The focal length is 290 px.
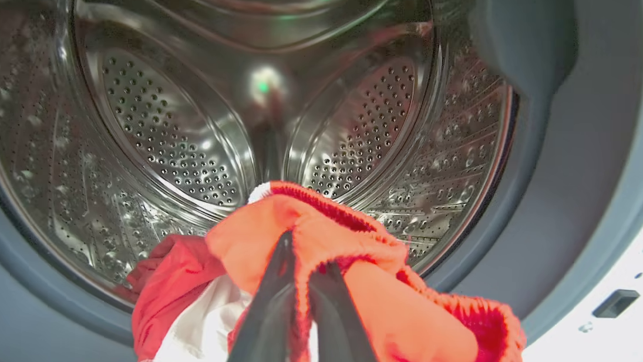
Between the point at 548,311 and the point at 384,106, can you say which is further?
the point at 384,106

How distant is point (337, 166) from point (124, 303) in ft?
0.967

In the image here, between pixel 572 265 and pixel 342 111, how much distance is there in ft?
0.961

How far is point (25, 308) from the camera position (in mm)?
136

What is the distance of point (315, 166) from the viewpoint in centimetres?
40.6

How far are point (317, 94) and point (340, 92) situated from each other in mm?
29

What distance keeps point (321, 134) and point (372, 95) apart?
8.1cm

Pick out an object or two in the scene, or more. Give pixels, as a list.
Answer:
- perforated steel drum (169, 139)
- red clothes (404, 327)

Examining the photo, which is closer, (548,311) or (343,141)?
(548,311)

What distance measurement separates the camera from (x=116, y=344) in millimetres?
169

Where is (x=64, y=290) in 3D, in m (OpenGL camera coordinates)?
(-0.159, -0.068, -0.163)

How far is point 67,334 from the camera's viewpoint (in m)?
0.151

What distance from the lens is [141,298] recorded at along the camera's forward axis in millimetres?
182

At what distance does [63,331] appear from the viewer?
15.0 cm

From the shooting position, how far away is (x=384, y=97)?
0.368m

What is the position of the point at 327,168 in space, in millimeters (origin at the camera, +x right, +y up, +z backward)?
(8, 17, -412)

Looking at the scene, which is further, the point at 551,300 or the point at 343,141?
the point at 343,141

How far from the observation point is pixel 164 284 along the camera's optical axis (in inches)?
7.47
